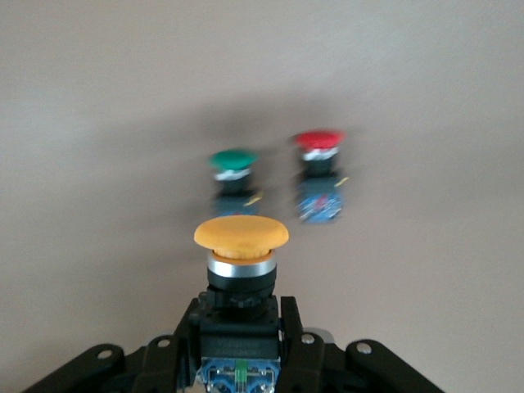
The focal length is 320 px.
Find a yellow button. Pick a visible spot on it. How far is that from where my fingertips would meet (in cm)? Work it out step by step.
Where the fingertips would meet: pixel (243, 313), depth ≈ 16.4 cm
Yellow button: pixel (233, 237), depth ≈ 12.9 cm
Forward = object depth - fingertip depth = 12.9 - 16.4 = -3.5 cm
Right of the fingertips ≈ -0.1 cm
Down from the fingertips ≈ -4.4 cm
Straight-line distance = √(forward² + right² + down²) = √((-3.5)² + (-0.1)² + (-4.4)²) = 5.6 cm
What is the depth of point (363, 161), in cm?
29.7
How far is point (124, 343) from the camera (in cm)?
39.7
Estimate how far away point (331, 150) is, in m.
0.272
